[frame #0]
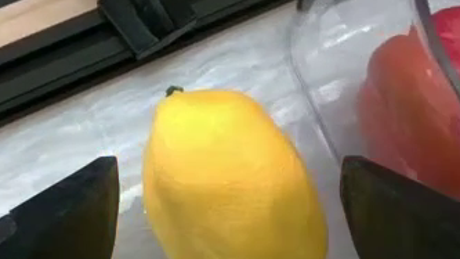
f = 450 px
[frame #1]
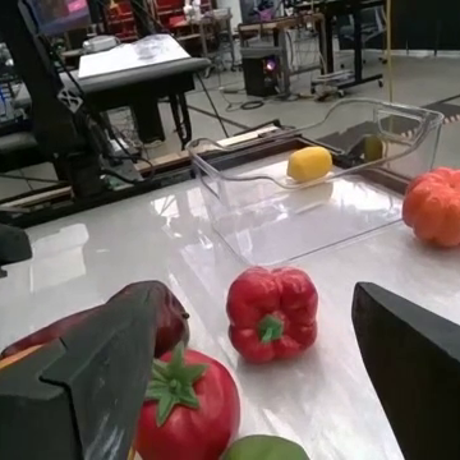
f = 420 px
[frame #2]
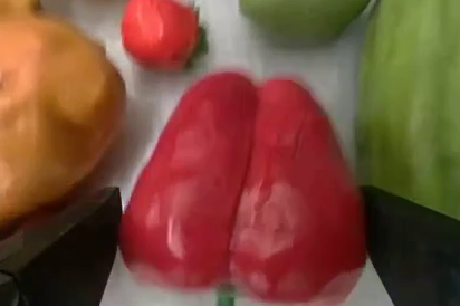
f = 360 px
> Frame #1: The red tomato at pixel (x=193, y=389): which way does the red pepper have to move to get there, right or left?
left
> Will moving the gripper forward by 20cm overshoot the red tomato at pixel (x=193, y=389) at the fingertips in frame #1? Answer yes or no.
yes
